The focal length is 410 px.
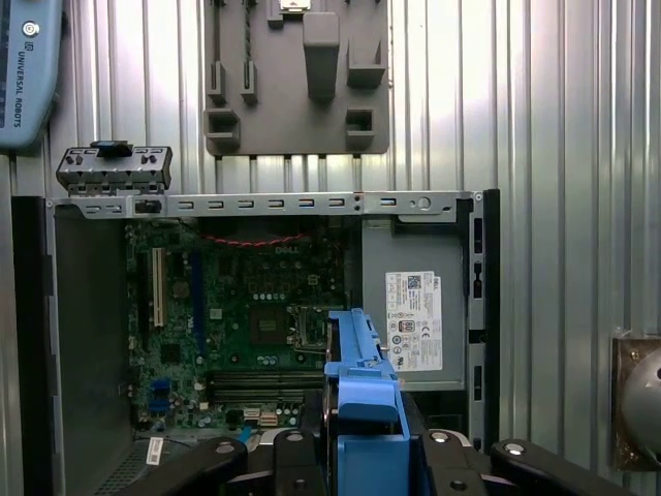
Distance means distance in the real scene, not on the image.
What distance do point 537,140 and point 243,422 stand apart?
46.4cm

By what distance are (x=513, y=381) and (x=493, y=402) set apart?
0.195m

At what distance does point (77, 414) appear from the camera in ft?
1.100

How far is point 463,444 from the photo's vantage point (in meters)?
0.109

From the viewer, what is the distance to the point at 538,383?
0.474m

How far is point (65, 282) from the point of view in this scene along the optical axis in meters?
0.319

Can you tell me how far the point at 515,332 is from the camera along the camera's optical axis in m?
0.473

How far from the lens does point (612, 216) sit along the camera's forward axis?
18.52 inches

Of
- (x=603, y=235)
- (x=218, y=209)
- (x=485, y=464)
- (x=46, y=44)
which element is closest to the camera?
(x=485, y=464)

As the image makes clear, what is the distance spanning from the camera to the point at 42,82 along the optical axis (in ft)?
1.400

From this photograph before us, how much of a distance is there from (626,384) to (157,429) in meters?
0.538

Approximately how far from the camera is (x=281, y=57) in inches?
17.89

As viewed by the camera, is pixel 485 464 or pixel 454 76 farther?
pixel 454 76

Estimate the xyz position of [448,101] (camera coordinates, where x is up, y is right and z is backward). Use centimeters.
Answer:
(17.4, 13.5, -46.6)

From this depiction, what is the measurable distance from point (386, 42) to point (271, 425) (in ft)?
1.469

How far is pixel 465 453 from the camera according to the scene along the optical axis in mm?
104

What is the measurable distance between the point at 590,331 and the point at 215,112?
0.487 meters

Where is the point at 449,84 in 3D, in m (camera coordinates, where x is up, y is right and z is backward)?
(0.194, 0.137, -0.465)

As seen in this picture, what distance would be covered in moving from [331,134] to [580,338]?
374mm

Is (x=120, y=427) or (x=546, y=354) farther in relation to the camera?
(x=546, y=354)

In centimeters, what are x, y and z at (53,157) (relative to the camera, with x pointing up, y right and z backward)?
(11.0, -31.7, -46.2)

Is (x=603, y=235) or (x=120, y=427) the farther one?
(x=603, y=235)

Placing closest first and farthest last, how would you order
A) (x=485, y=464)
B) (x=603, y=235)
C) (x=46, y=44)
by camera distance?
(x=485, y=464)
(x=46, y=44)
(x=603, y=235)
